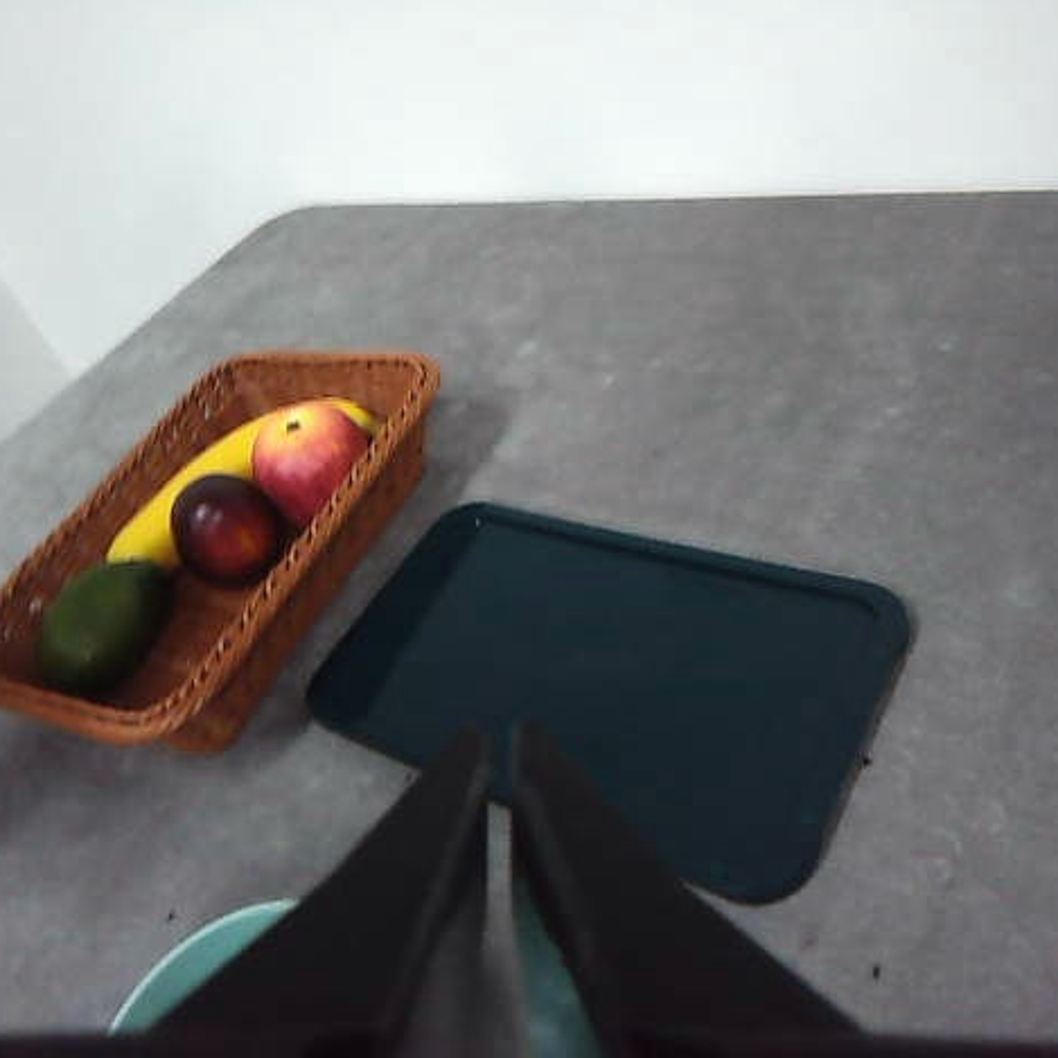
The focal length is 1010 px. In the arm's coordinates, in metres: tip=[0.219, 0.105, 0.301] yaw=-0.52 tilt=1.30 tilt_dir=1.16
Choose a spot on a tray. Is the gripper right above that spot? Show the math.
Tray: at (659, 675)
Where the gripper would land: below the picture
Error right in the picture ≈ -0.012 m
Error up in the picture ≈ 0.253 m
Picture right, in the arm's axes = (cos(yaw), sin(yaw)) = (cos(-0.52), sin(-0.52)) = (0.868, -0.497)
Picture up, in the arm's axes = (-sin(yaw), cos(yaw)) = (0.497, 0.868)
Move = error right × picture right + error up × picture up = -0.012 × (0.868, -0.497) + 0.253 × (0.497, 0.868) = (0.115, 0.226) m
Goal = tip + move = (0.219, 0.105) + (0.115, 0.226) = (0.334, 0.331) m
Length of the move = √(0.115² + 0.226²) = 0.254 m
Lined up (within 0.02 m)? 0.254 ≥ 0.02, so no
